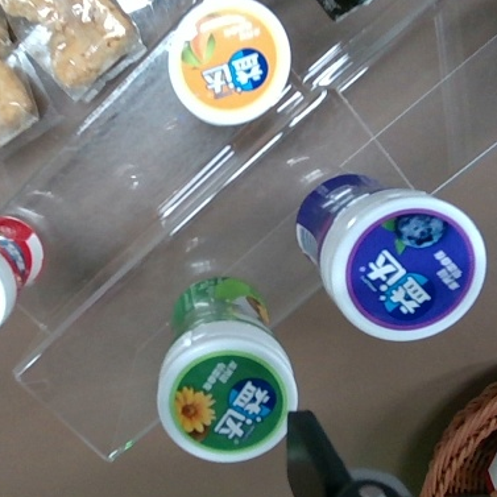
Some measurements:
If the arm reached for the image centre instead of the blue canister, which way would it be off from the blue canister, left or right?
Left.
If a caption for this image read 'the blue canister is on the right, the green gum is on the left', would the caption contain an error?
No.
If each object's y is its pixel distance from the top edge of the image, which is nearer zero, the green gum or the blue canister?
The blue canister.
